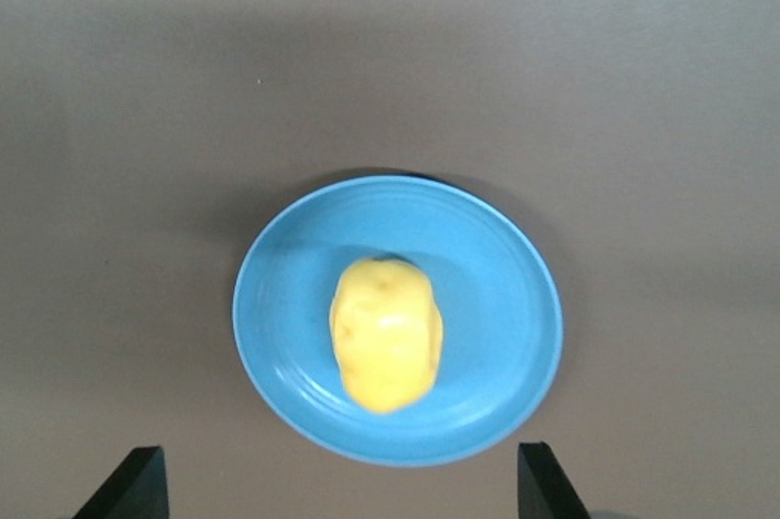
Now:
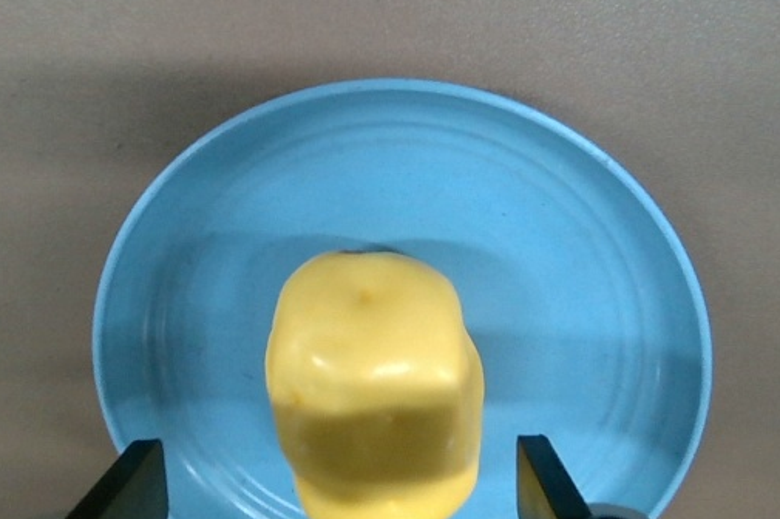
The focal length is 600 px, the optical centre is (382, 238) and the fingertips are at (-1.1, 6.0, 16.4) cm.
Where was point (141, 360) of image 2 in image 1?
[256, 309]
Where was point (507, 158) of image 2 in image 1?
[463, 213]
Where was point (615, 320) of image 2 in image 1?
[517, 301]
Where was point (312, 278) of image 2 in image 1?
[357, 272]
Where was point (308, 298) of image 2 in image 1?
[355, 282]
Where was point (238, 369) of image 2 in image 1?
[309, 316]
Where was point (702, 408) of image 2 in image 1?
[556, 349]
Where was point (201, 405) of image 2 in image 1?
[286, 336]
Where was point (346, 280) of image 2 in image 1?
[375, 275]
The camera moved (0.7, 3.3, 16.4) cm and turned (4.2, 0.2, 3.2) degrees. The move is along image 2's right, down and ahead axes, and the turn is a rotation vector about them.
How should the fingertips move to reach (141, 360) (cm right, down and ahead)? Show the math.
Same point in image 1: (256, 309)
Lens distortion: small
Corrected for the turn = (256, 309) rotated by (-4.2, -0.2, -3.2) degrees = (258, 361)
Shift in x = 258 - 141 = 117 px
Pixels from centre = 258 - 382 = -124 px
Depth = (focal length * move right - pixels from centre * move ahead) / shift = (600 * 0.7 - (-124) * 16.4) / 117 = (420 - (-2033.6)) / 117 = 2453.6 / 117 = 21.0 cm
Right of the camera = (x - centre x) * depth / focal length = (141 - 382) * 21.0 / 600 = -8.4 cm
Down from the camera = (y - centre y) * depth / focal length = (360 - 238) * 21.0 / 600 = 4.3 cm
Offset = (right, down, depth) - fingertips = (-8.4, 4.3, 21.0) - (-1.1, 6.0, 16.4) = (-7.3, -1.7, 4.6) cm
Would the fingertips close on that exact spot? no
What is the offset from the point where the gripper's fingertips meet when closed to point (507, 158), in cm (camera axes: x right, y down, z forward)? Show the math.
Same point in image 1: (463, 213)
Lens distortion: small
Corrected for the turn = (463, 213) rotated by (-4.2, -0.2, -3.2) degrees = (461, 253)
Shift in y = 253 - 158 = 95 px
Pixels from centre = 253 - 238 = 15 px
Depth = (focal length * move down - pixels from centre * move ahead) / shift = (600 * 3.3 - 15 * 16.4) / 95 = (1980 - 246) / 95 = 1734 / 95 = 18.3 cm
Right of the camera = (x - centre x) * depth / focal length = (507 - 382) * 18.3 / 600 = 3.8 cm
Down from the camera = (y - centre y) * depth / focal length = (158 - 238) * 18.3 / 600 = -2.4 cm
Offset = (right, down, depth) - fingertips = (3.8, -2.4, 18.3) - (-1.1, 6.0, 16.4) = (4.9, -8.4, 1.9) cm
Would the fingertips close on that exact spot? no
